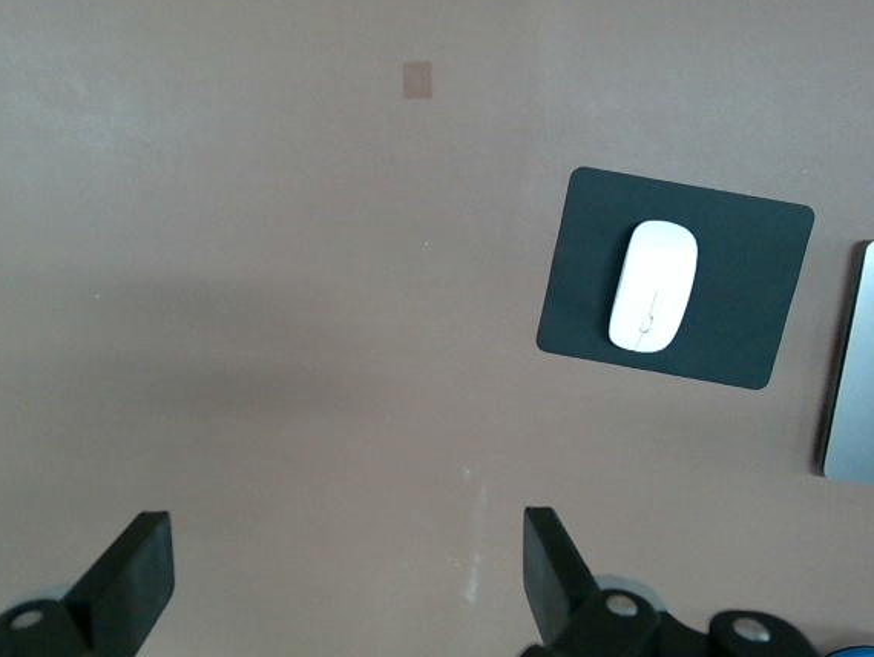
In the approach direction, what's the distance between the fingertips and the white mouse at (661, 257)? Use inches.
Approximately 13.0 inches.
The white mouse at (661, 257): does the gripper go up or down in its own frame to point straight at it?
Up.
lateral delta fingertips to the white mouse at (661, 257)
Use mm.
235 millimetres right.
